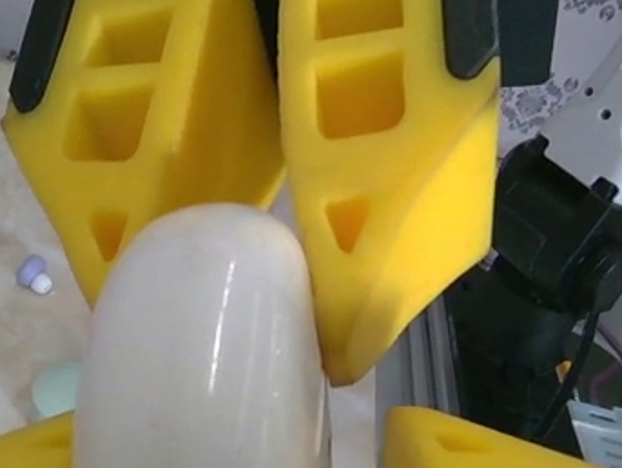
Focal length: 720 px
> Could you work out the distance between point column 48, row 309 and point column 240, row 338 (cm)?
approximately 39.2 cm
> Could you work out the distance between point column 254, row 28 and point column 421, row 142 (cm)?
approximately 4.1 cm
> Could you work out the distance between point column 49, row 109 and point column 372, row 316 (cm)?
approximately 4.9 cm
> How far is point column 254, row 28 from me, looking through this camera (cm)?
approximately 10.7 cm
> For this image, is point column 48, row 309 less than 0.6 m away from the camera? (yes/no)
yes
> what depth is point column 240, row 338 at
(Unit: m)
approximately 0.063 m
